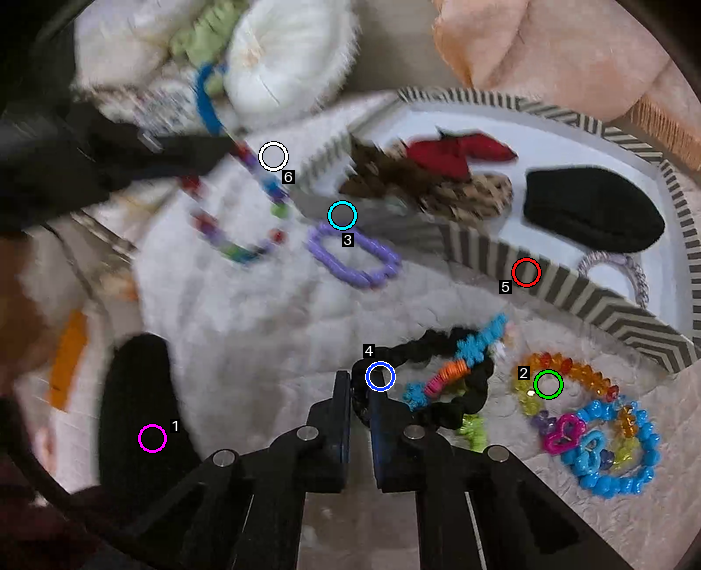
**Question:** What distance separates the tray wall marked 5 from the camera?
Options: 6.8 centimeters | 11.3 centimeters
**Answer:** 11.3 centimeters

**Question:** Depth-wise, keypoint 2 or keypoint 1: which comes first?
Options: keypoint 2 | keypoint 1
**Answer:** keypoint 2

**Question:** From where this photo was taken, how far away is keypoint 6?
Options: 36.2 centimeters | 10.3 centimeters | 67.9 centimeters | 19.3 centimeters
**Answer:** 36.2 centimeters

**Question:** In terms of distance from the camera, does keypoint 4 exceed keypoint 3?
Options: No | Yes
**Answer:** No

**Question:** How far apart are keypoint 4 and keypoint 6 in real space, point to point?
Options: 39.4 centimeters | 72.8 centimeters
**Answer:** 39.4 centimeters

